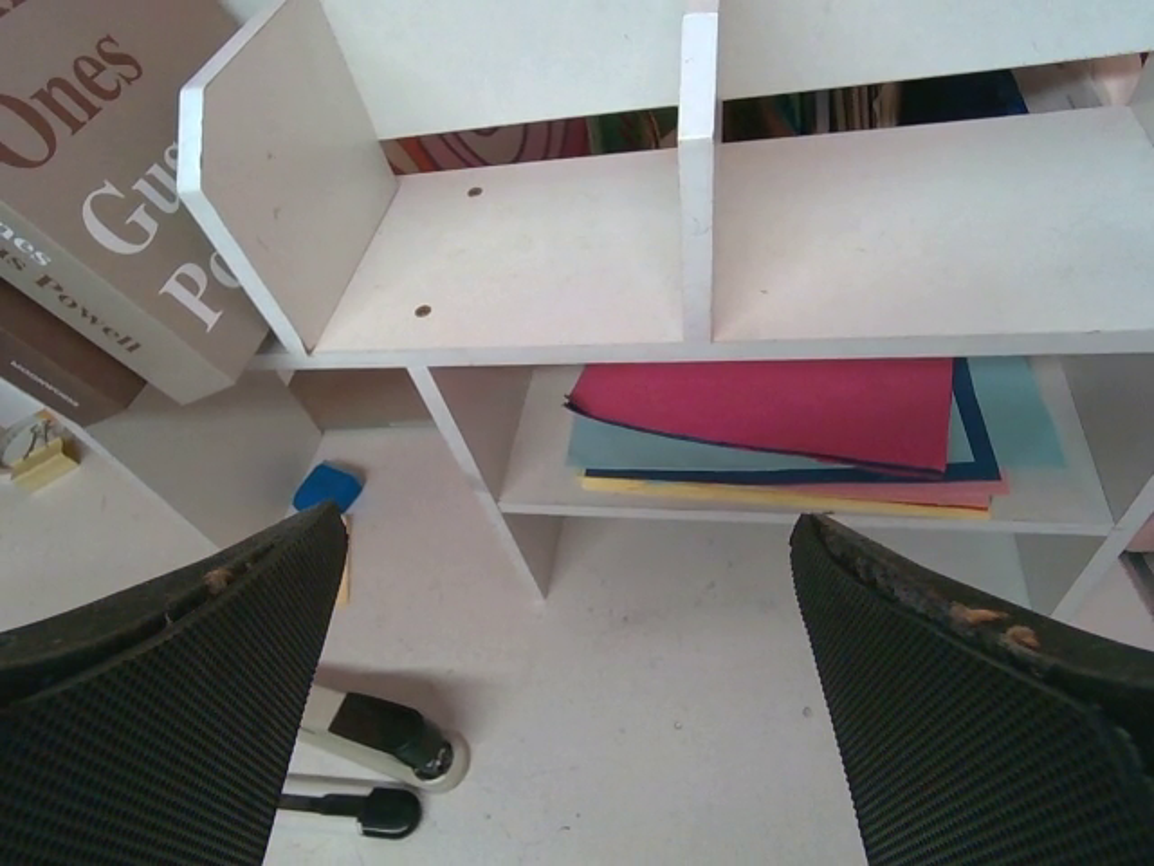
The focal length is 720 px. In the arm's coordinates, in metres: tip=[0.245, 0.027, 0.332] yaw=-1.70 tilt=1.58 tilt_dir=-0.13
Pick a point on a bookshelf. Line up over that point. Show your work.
Bookshelf: pixel (976, 235)
Where the gripper would land: (693, 849)
Error right in the image ≈ 0.153 m
Error up in the image ≈ 0.172 m
Image right, in the arm's axes = (cos(yaw), sin(yaw)) = (cos(-1.70), sin(-1.70)) = (-0.129, -0.992)
Image up, in the arm's axes = (-sin(yaw), cos(yaw)) = (0.992, -0.129)
Move = error right * image right + error up * image up = 0.153 * (-0.129, -0.992) + 0.172 * (0.992, -0.129) = (0.151, -0.174) m
Goal = tip + move = (0.245, 0.027) + (0.151, -0.174) = (0.396, -0.147) m
Distance to move = sqrt(0.151^2 + (-0.174)^2) = 0.230 m
Lined up to begin with (within 0.02 m)? 0.230 >= 0.02, so no
